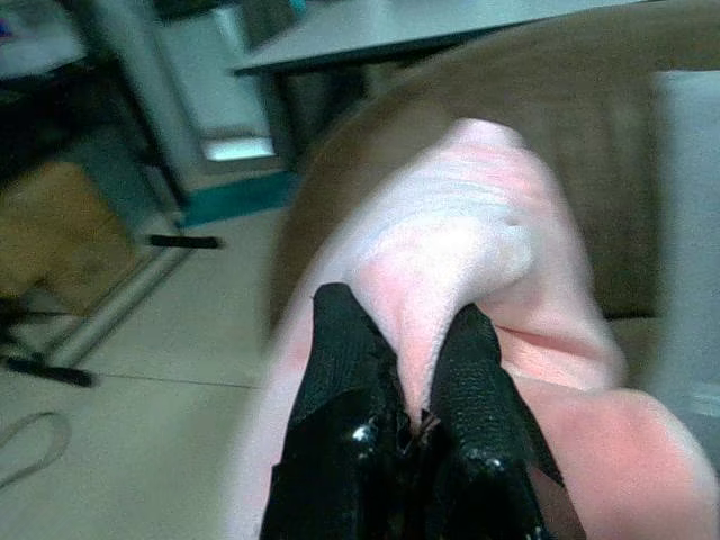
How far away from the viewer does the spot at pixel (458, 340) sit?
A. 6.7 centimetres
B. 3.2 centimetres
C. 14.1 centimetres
A.
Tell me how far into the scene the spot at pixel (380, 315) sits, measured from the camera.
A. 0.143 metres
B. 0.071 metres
B.
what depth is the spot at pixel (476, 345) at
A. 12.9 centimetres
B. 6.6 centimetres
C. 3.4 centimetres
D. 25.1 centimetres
B.
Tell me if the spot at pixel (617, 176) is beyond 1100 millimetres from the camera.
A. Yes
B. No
B.
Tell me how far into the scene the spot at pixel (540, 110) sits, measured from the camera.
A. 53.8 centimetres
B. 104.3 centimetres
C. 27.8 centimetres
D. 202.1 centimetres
A.
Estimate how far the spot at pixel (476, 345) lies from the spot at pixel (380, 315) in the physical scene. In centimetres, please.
1.5 centimetres
